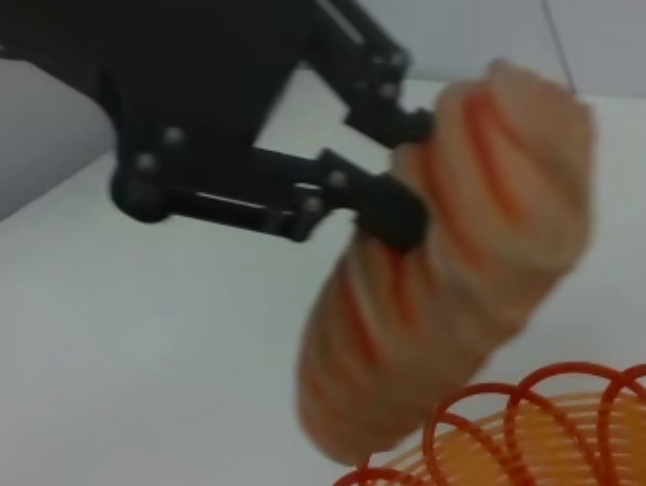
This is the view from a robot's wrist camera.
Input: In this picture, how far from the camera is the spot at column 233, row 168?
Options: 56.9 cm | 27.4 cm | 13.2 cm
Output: 27.4 cm
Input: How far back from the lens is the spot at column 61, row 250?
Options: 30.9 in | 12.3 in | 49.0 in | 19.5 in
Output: 30.9 in
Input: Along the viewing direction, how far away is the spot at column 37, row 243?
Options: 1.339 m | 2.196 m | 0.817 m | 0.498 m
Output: 0.817 m
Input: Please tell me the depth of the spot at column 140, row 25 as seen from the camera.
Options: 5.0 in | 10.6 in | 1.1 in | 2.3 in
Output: 10.6 in
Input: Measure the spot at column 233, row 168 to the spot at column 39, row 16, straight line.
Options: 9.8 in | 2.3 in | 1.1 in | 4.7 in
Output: 2.3 in
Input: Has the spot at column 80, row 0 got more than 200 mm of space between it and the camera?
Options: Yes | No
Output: Yes
